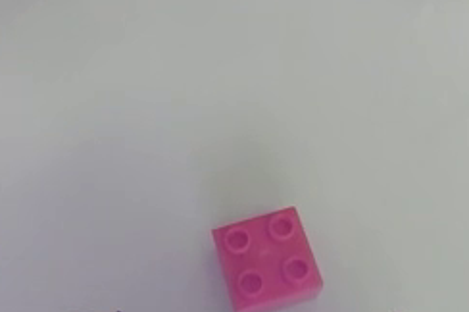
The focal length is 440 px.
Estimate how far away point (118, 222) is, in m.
0.176
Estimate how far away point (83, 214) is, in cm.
17.8
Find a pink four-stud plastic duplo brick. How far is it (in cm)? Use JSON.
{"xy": [271, 276], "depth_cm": 14.7}
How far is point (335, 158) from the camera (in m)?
0.188
